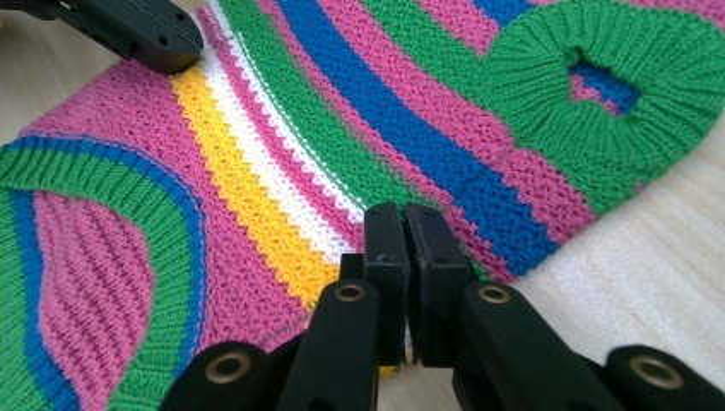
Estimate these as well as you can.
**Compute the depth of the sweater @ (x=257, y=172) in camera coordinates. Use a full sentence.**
From the lens, the sweater @ (x=257, y=172) is about 12.9 centimetres away.

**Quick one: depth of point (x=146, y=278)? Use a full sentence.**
The camera's distance to point (x=146, y=278) comes out to 11.1 centimetres.

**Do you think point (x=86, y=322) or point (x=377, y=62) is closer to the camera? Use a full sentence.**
Weighing point (x=86, y=322) against point (x=377, y=62) for camera distance, the nearer is point (x=86, y=322).

